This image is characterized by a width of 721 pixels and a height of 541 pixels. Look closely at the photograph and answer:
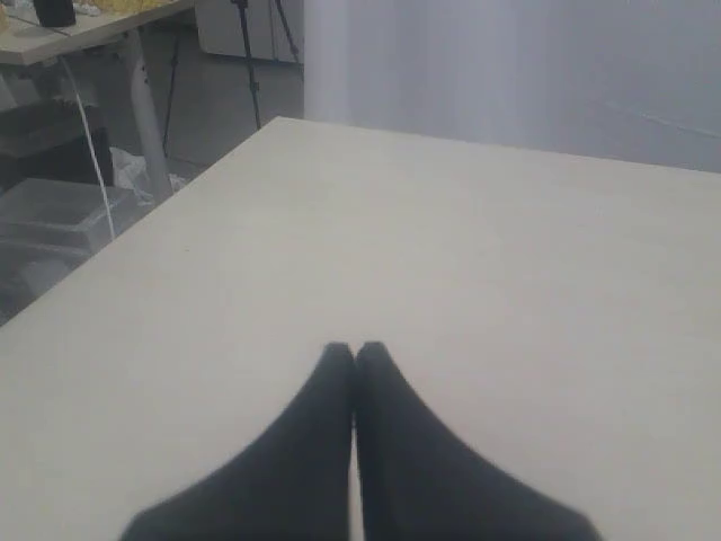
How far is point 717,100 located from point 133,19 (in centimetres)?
115.9

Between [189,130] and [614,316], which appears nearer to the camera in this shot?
[614,316]

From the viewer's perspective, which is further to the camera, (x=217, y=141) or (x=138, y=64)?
(x=217, y=141)

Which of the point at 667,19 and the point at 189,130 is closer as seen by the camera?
the point at 667,19

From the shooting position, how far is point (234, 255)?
0.468 meters

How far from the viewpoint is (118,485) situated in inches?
11.62

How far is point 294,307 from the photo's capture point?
16.25 inches

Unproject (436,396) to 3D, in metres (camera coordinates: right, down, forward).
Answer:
(0.048, 0.092, 0.341)

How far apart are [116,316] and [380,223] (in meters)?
0.234

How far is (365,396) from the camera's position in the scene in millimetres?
93

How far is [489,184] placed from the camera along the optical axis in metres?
0.575

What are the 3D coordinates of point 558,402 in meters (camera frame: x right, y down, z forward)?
(0.121, 0.095, 0.337)

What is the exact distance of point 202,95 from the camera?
3117 millimetres

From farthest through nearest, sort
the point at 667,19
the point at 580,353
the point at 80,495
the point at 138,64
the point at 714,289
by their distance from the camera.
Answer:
1. the point at 138,64
2. the point at 667,19
3. the point at 714,289
4. the point at 580,353
5. the point at 80,495

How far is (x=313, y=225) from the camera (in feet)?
1.667

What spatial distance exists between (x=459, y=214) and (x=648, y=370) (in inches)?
8.58

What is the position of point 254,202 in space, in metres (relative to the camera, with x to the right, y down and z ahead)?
(-0.102, -0.042, 0.544)

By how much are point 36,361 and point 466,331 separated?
28.9 cm

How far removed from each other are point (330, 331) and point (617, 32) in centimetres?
62.6

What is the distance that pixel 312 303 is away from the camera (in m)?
0.416

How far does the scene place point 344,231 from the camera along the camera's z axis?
49.9cm

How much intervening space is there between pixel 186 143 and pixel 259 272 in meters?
2.355

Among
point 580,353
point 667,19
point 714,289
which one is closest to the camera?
point 580,353
